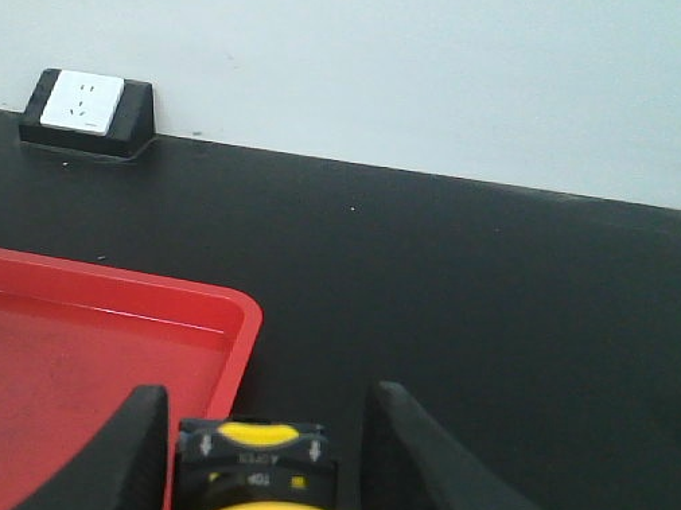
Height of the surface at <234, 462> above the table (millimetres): 272
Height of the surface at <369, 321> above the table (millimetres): 0
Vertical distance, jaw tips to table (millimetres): 263
